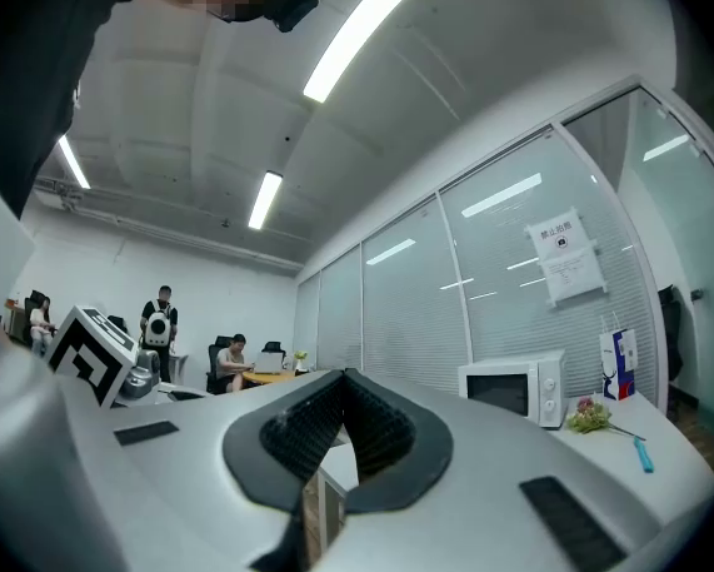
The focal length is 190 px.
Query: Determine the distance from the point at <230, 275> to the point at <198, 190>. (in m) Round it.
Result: 1.75 metres
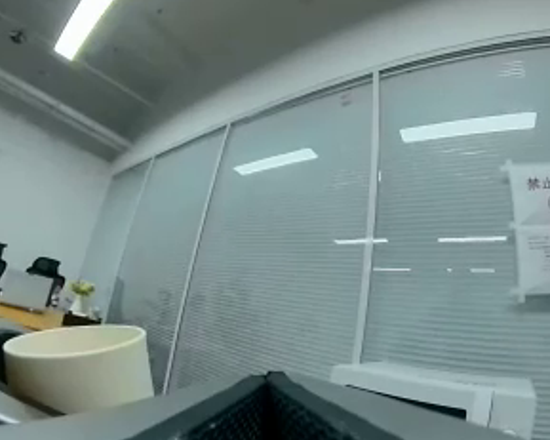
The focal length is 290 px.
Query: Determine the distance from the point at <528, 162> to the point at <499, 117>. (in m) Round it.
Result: 0.23 metres
